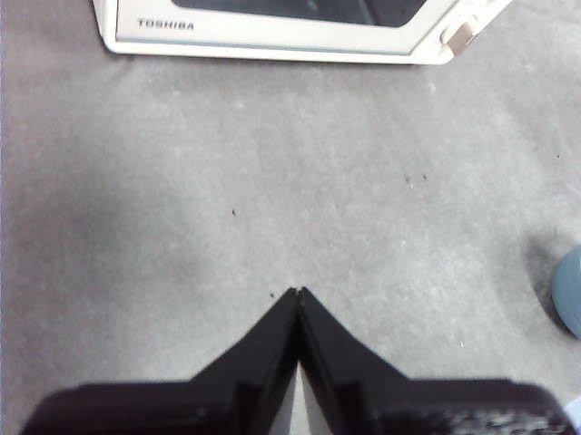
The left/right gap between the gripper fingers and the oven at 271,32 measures 2.1 centimetres to the left.
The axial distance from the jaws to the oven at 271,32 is 26.0 centimetres.
